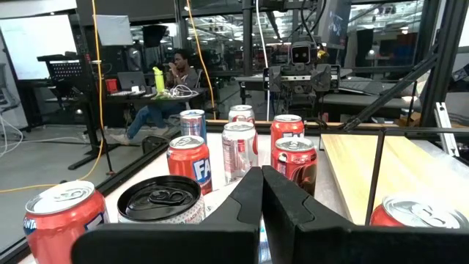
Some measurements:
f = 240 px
If x-coordinates increased from the right edge toward the left edge, would the red can seen at (66, 211) have a higher x-coordinate than the black-topped can seen at (163, 200)?
yes

If the Diet Coke can seen at (239, 135) were picked up and set down right beside the black-topped can seen at (163, 200), would it have moved mostly away from the camera or toward the camera?
toward the camera

Under the rule 'ignore the black-topped can seen at (163, 200) unless it is the nearer of it and the Diet Coke can seen at (239, 135) to the lens', is the black-topped can seen at (163, 200) ignored?
no

If I poke the black-topped can seen at (163, 200) on its right side, will it slide toward the centre of the photo?
no

If the Diet Coke can seen at (239, 135) were packed so it is in the same image column as the red can seen at (66, 211), would that mean pushing it right?
no

